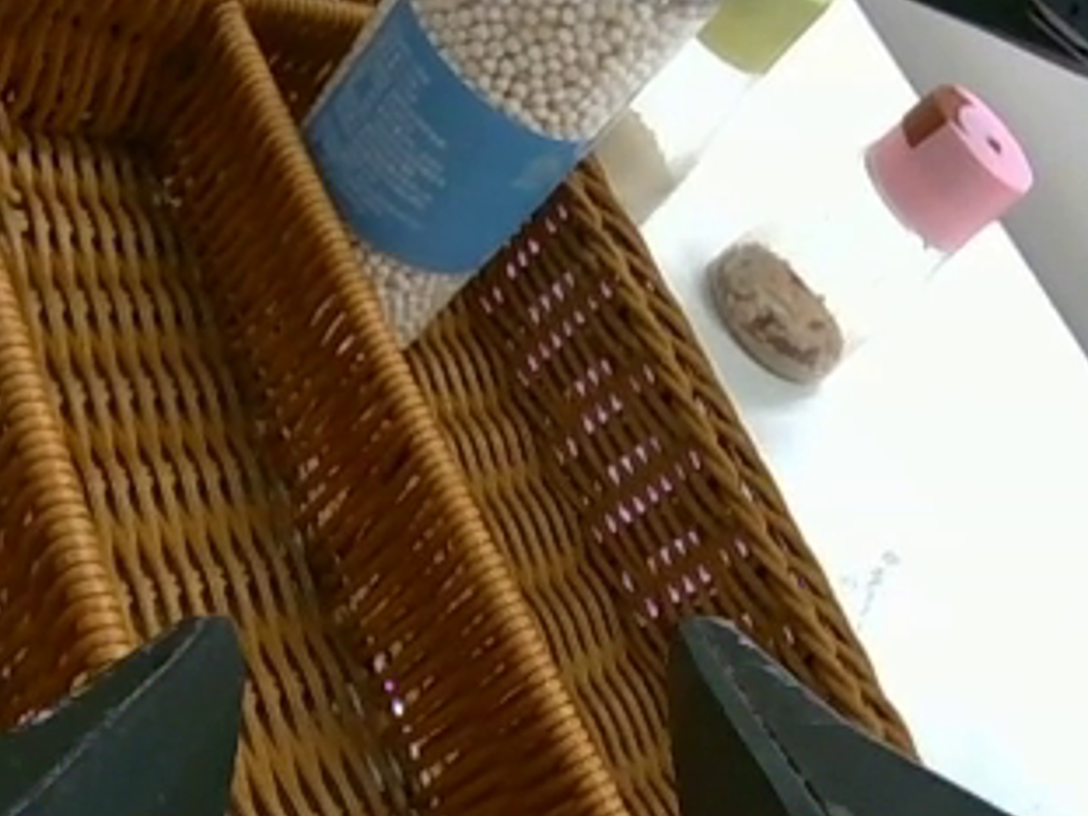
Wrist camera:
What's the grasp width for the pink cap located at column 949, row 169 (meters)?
0.047 m.

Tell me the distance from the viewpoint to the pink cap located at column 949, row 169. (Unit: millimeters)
447 mm.

